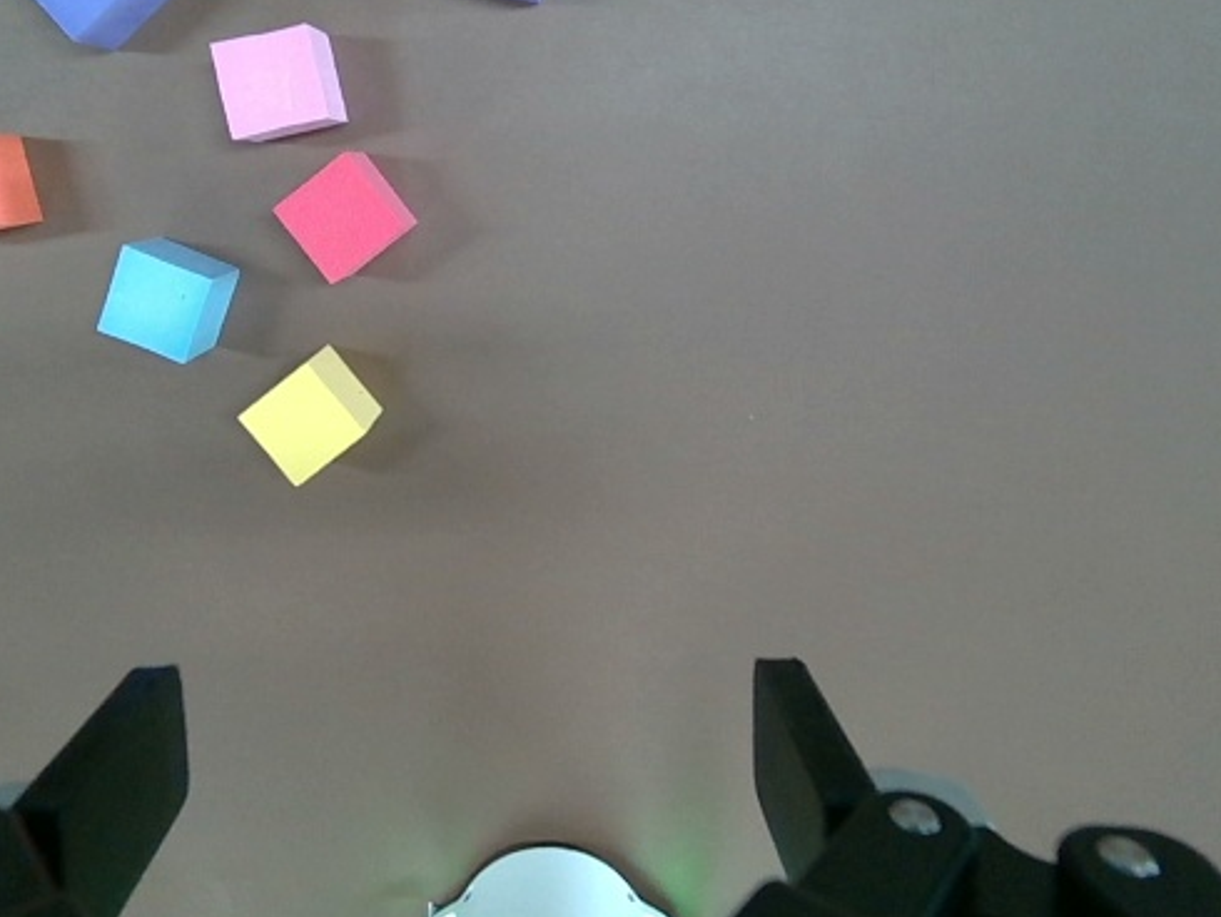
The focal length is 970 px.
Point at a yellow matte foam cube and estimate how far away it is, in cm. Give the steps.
Location: (320, 409)
Edge pixels: (268, 452), (357, 380)
Apparent span = √((357 - 268)² + (452 - 380)²) = 114 px
Actual span ≈ 7.5 cm
Distance from the camera = focal length × actual span / apparent span = 970 × 7.5 / 114 = 63.8 cm
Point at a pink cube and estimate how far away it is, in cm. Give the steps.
Location: (342, 213)
Edge pixels: (305, 248), (386, 182)
Apparent span = √((386 - 305)² + (248 - 182)²) = 104 px
Actual span ≈ 6.6 cm
Distance from the camera = focal length × actual span / apparent span = 970 × 6.6 / 104 = 61.6 cm
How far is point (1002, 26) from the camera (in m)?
0.626
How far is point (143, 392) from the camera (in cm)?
68.8
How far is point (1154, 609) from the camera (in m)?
0.689
